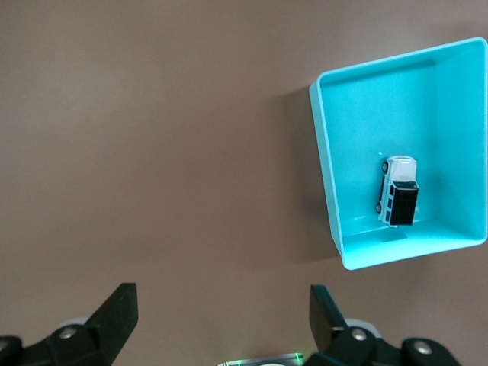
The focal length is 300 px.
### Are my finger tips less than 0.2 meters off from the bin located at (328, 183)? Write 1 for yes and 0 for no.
0

